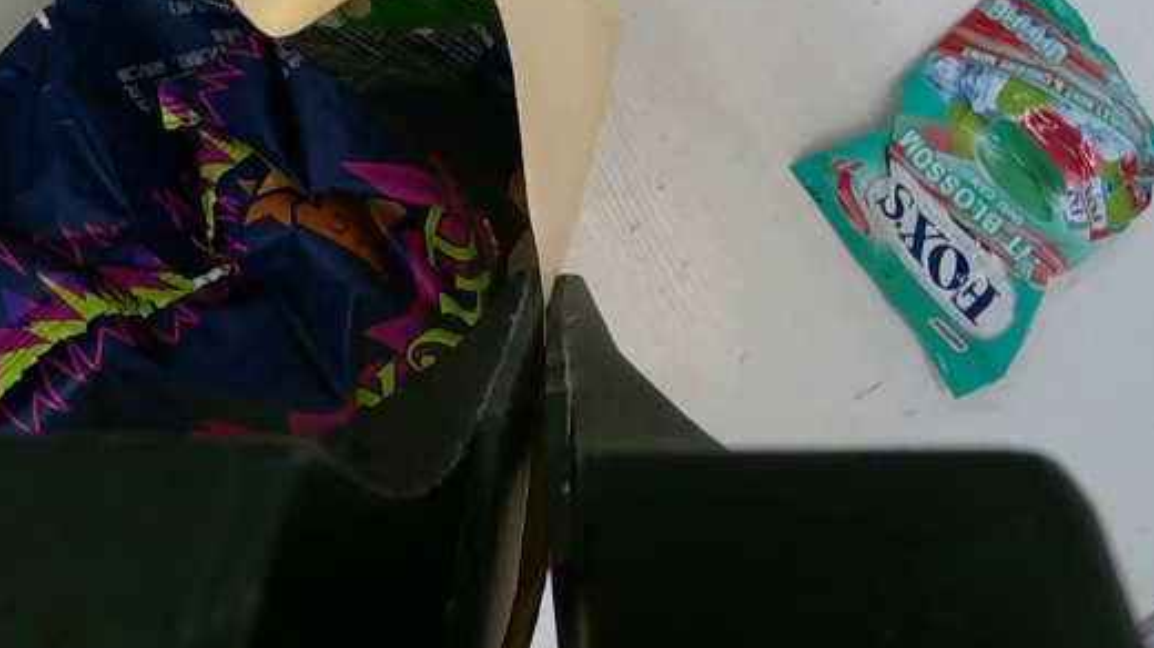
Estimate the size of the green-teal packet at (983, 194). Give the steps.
Real span ≈ 15.5 cm
Endpoints: (882, 285), (1119, 74)
Span in pixels = sqrt((1119 - 882)^2 + (285 - 74)^2) = 317 px
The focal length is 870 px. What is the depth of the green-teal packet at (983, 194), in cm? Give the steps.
Distance from the camera = focal length * real span / span in pixels = 870 * 15.5 / 317 = 42.5 cm
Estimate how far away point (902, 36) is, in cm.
41.8
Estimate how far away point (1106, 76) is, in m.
0.413
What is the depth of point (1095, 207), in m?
0.404
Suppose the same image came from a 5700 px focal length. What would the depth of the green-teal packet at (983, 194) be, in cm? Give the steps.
Distance from the camera = focal length * real span / span in pixels = 5700 * 15.5 / 317 = 278.7 cm
